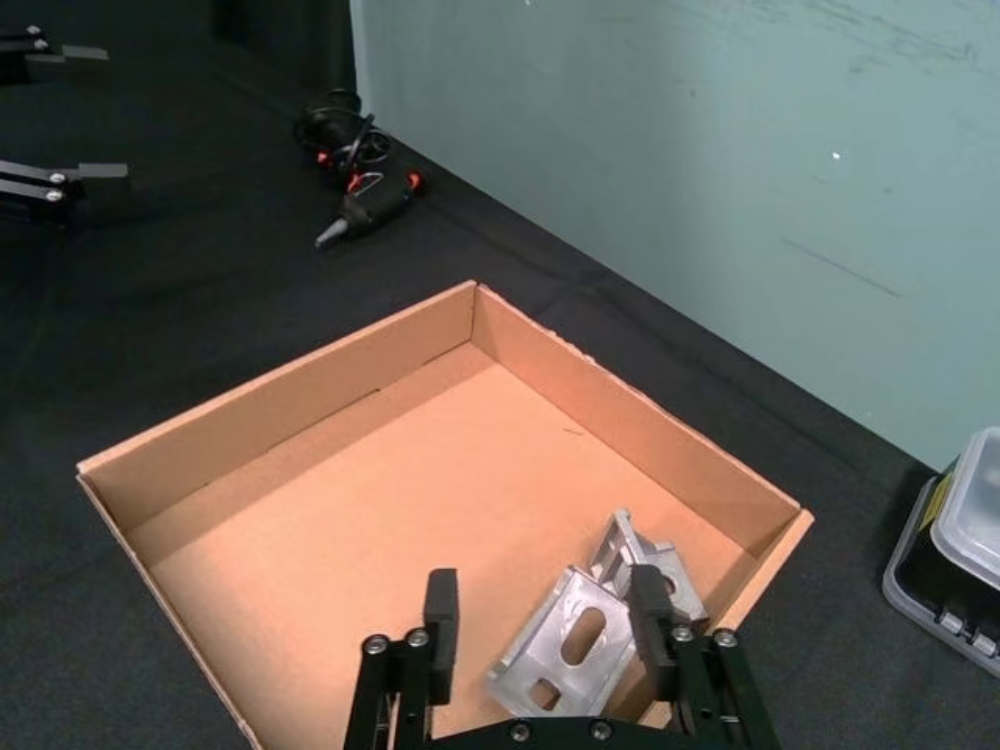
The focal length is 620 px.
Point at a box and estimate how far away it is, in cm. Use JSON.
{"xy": [449, 436], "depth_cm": 30.3}
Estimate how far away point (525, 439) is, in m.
0.309
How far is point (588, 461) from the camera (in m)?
0.304
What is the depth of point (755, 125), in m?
0.585
